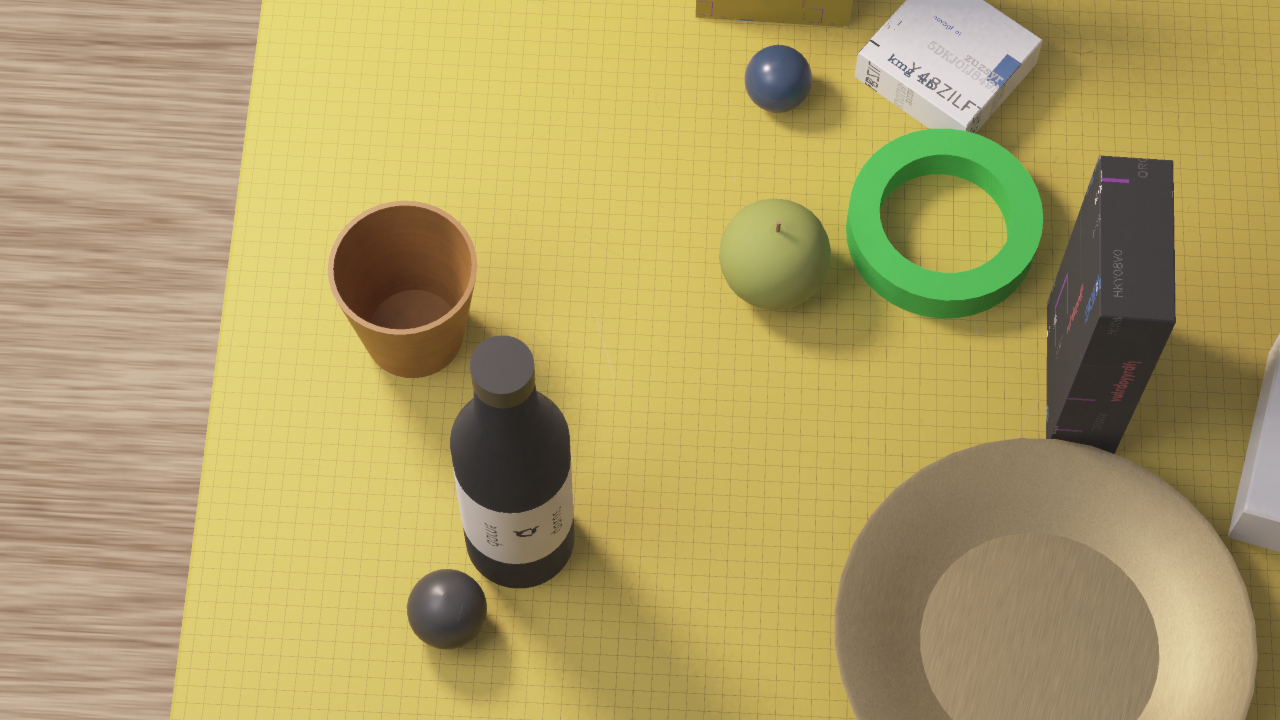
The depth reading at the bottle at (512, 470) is 1.25 m.
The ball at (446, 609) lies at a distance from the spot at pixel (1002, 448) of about 0.32 m.
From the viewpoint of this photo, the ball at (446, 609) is 1.34 m away.
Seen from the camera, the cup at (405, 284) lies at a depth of 1.45 m.
